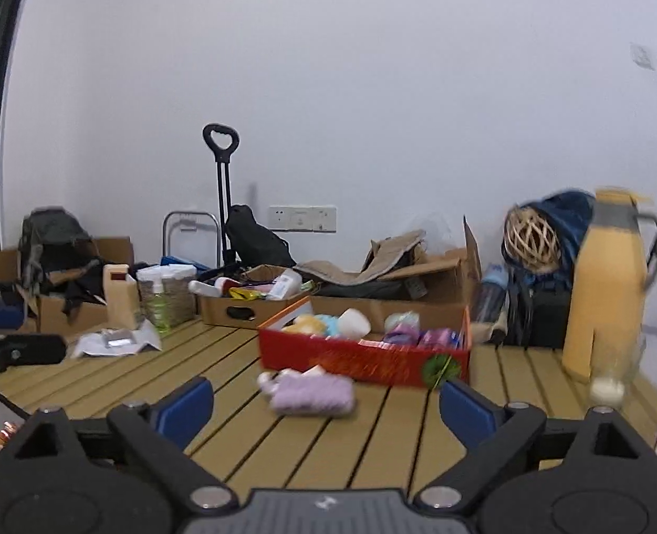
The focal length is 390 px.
<question>Is the camera closer to the point at (635, 145) than to the point at (233, 41)? (Y/N)</question>
<answer>Y</answer>
<question>For this image, determine the depth of the point at (534, 44).</question>
<answer>1.038 meters</answer>
<question>How far are the point at (598, 234) and the point at (270, 340) from each other?</question>
<answer>0.551 meters</answer>
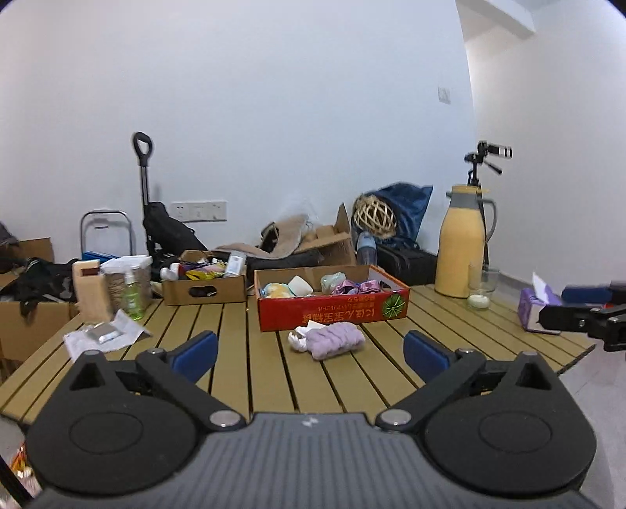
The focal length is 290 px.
<question>Is the camera closer to the point at (169, 338) than to the point at (323, 20)? (Y/N)</question>
<answer>Y</answer>
<question>For this image, determine the depth of the point at (245, 405).</question>
<answer>0.344 meters</answer>
<question>How far are the point at (306, 381) and the point at (245, 405) from each other?</question>
<answer>0.101 meters</answer>
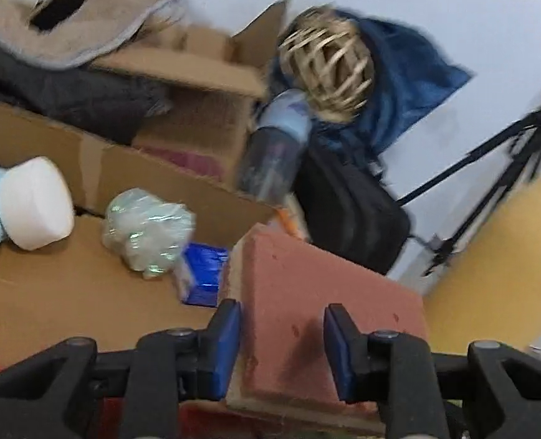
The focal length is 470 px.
<question>Is the camera closer to the point at (338, 336) than to the point at (82, 109)? (Y/N)</question>
<answer>Y</answer>
<question>For this image, determine the depth of the point at (277, 139).</question>
<answer>0.585 meters</answer>
<question>How far are the point at (109, 254) and the point at (338, 336) from each other?</question>
<answer>0.265 meters</answer>
